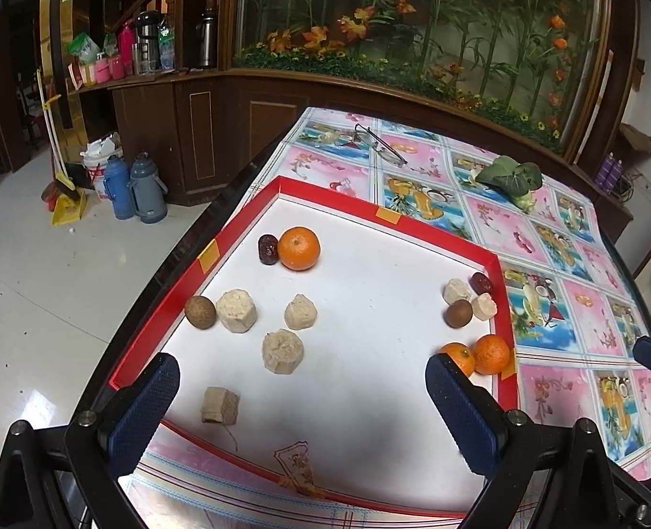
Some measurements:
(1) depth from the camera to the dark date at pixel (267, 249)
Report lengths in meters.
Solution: As far as I can tell, the dark date at pixel (267, 249) is 0.233 metres from the camera.
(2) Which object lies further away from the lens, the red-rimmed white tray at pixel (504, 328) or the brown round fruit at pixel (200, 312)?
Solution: Between the brown round fruit at pixel (200, 312) and the red-rimmed white tray at pixel (504, 328), the one that lies farther from the camera is the red-rimmed white tray.
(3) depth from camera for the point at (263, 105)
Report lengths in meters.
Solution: The distance between the lens and the point at (263, 105) is 1.158 metres.
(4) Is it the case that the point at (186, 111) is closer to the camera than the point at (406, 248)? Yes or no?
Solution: no
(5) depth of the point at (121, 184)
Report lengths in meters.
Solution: From the lens, the point at (121, 184) is about 1.150 metres away.
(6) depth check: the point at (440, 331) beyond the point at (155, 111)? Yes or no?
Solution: no
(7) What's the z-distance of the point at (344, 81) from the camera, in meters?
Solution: The point at (344, 81) sits 1.040 metres from the camera.
